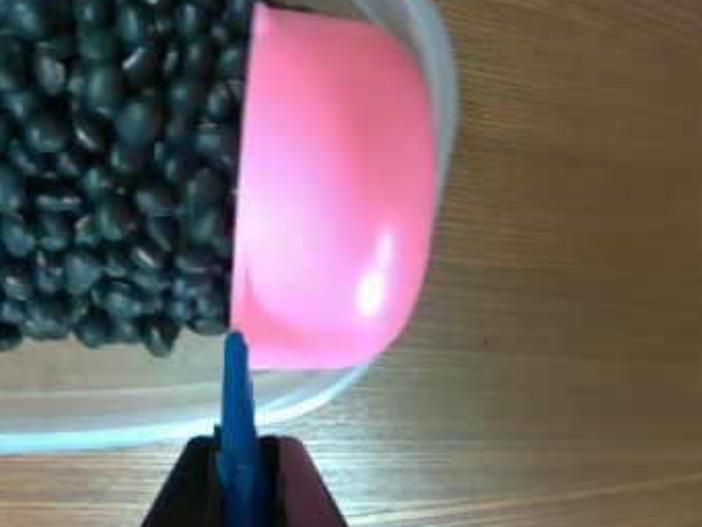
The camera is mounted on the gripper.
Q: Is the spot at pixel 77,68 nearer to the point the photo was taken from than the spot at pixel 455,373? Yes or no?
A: Yes.
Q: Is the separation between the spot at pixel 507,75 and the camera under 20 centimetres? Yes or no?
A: No.
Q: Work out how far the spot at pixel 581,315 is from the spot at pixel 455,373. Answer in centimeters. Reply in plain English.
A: Close to 6.8 centimetres.
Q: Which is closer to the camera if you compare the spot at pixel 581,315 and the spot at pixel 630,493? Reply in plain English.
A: The spot at pixel 581,315 is in front.
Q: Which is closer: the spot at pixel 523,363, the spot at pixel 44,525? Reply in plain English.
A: Going with the spot at pixel 44,525.
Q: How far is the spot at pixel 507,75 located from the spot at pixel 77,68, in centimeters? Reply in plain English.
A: I get 17.0 centimetres.
